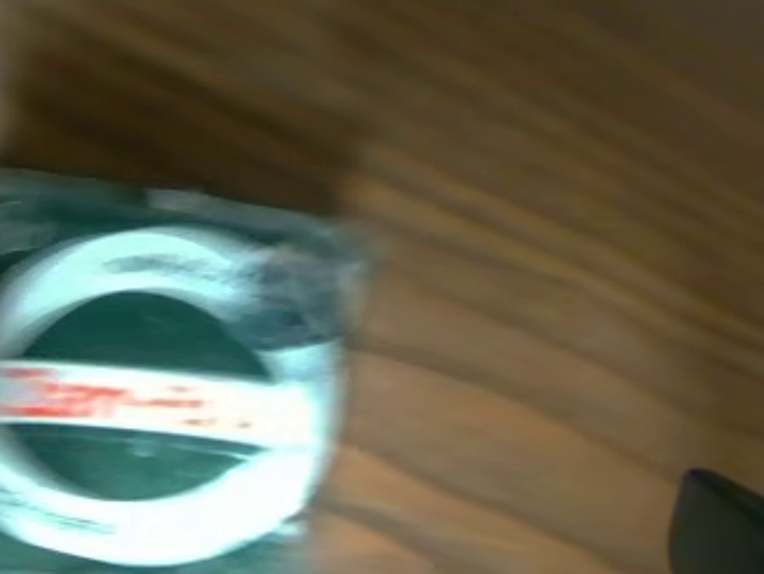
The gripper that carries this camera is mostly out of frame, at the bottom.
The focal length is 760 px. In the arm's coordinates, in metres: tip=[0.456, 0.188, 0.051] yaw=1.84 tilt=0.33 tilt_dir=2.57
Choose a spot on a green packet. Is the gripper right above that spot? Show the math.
Green packet: pixel (146, 371)
Spot straight below the gripper: (232, 457)
Offset right in the image ≈ -0.013 m
Offset up in the image ≈ 0.015 m
Image right, in the arm's axes = (cos(yaw), sin(yaw)) = (cos(1.84), sin(1.84)) = (-0.266, 0.964)
Image up, in the arm's axes = (-sin(yaw), cos(yaw)) = (-0.964, -0.266)
Move = offset right * image right + offset up * image up = -0.013 * (-0.266, 0.964) + 0.015 * (-0.964, -0.266) = (-0.011, -0.017) m
New position = tip + move = (0.456, 0.188) + (-0.011, -0.017) = (0.445, 0.171) m
Length of the move = sqrt((-0.011)^2 + (-0.017)^2) = 0.02025 m
Lined up (within 0.02 m)? 0.02025 >= 0.02, so no
